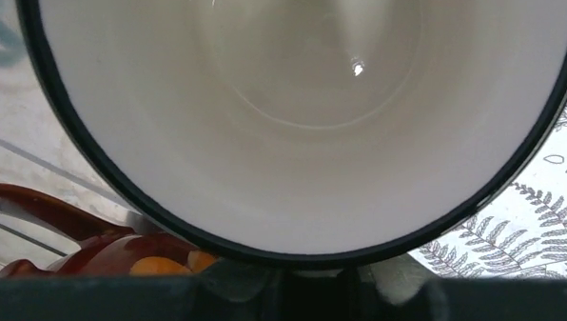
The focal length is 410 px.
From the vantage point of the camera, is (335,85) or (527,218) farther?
(527,218)

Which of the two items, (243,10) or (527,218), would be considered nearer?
(243,10)

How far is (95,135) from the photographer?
81mm

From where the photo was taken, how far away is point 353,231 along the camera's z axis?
0.084 m

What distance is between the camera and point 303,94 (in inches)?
6.06

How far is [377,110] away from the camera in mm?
144

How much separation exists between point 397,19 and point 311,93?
1.60 inches

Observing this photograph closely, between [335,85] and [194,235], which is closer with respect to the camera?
[194,235]

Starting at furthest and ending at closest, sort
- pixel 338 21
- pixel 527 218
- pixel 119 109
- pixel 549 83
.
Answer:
pixel 527 218 → pixel 338 21 → pixel 119 109 → pixel 549 83

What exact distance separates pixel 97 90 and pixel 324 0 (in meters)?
0.089

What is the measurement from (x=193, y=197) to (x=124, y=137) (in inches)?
0.73

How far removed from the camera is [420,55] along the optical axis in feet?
0.431

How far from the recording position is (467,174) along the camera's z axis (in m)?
0.077

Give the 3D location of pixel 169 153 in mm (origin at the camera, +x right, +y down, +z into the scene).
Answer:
(-25, -2, 96)

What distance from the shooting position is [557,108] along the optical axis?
0.064 m

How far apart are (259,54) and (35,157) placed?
120mm

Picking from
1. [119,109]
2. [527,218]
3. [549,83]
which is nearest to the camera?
[549,83]

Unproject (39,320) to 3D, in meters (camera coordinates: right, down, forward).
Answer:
(-0.019, 0.012, 0.034)

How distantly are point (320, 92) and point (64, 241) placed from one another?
151mm

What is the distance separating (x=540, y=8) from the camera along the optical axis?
0.068 m

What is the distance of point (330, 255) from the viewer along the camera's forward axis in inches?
3.15

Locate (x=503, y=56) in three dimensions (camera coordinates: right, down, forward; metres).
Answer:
(0.044, -0.021, 0.077)
